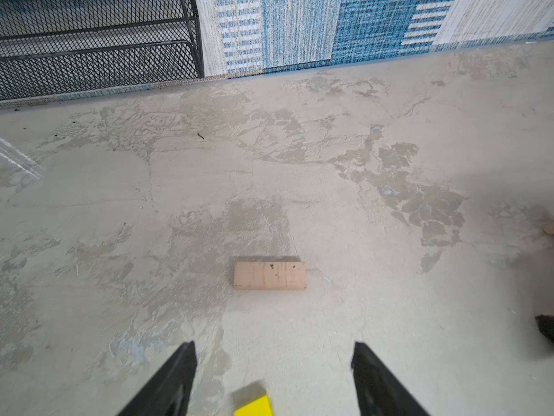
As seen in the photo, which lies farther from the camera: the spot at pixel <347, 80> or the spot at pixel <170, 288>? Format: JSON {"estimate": "spot at pixel <347, 80>"}
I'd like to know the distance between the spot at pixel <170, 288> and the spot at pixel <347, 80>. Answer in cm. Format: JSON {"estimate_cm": 40}
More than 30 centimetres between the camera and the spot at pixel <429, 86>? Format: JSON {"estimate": true}
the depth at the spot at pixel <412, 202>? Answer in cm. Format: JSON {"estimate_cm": 30}
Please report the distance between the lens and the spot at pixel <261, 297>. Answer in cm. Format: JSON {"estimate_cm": 25}
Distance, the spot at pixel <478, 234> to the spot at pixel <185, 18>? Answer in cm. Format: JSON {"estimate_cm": 45}
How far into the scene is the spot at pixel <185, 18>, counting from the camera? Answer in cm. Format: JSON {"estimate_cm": 31}
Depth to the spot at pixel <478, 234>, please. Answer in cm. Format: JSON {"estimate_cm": 28}
